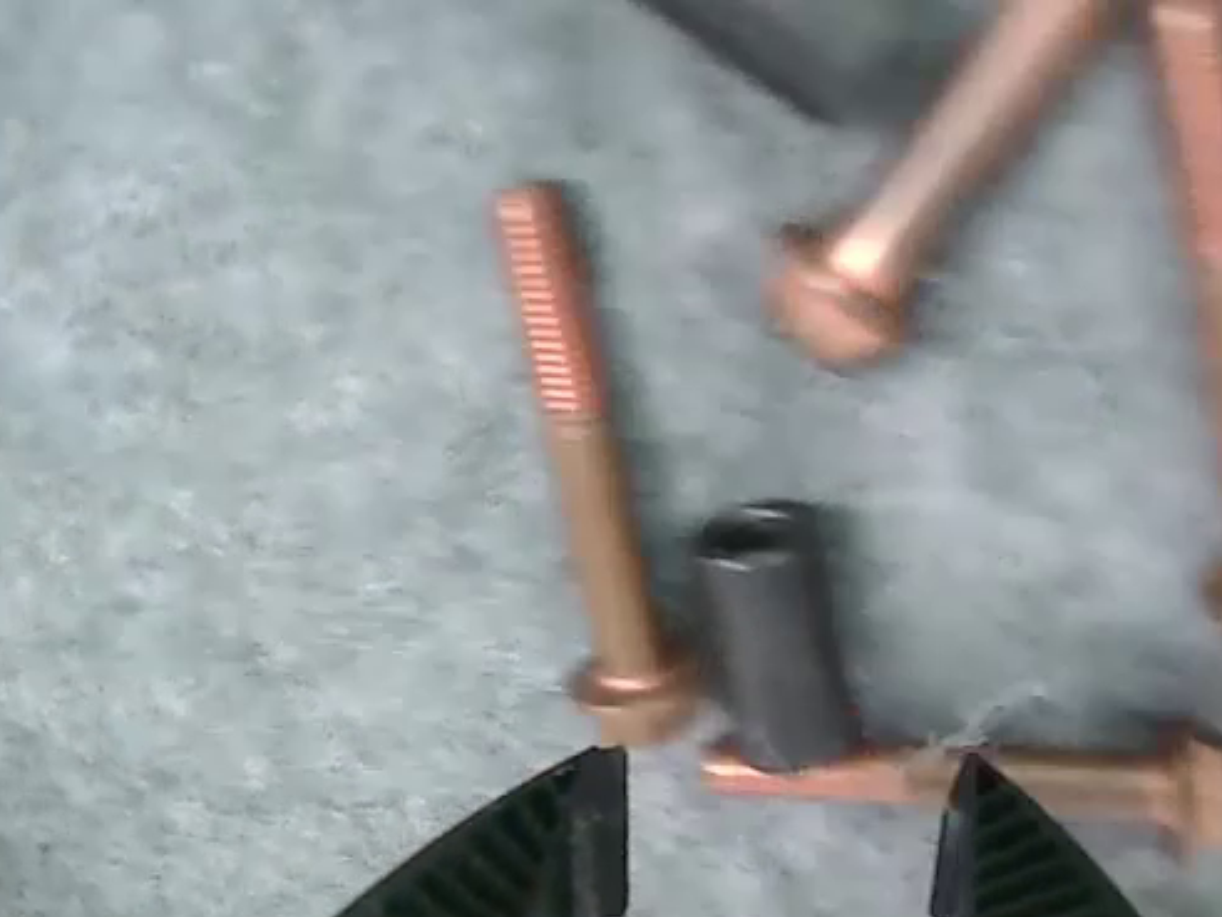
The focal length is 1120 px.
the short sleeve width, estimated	2 centimeters.
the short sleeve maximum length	4 centimeters.
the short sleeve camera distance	15 centimeters.
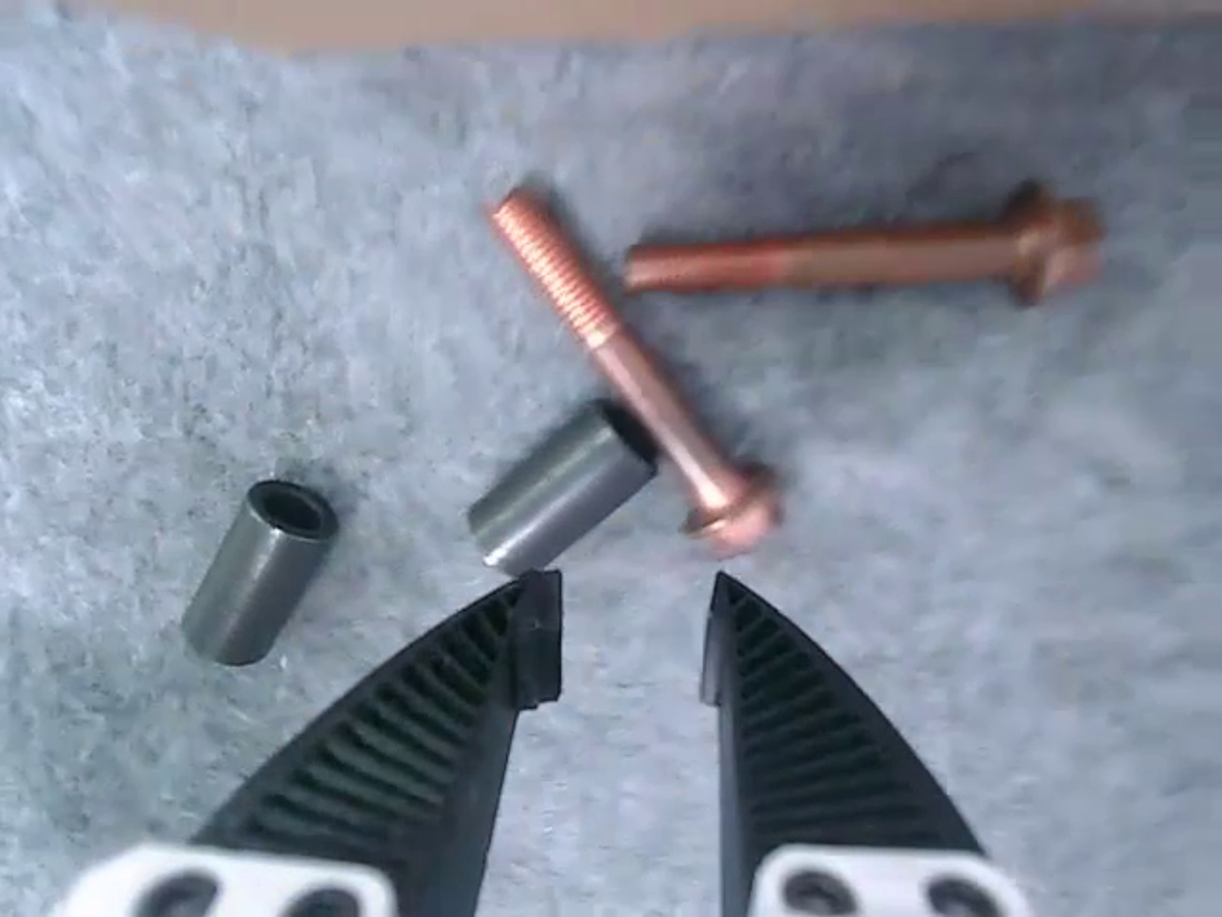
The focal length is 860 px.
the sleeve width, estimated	2 centimeters.
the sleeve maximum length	4 centimeters.
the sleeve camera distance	15 centimeters.
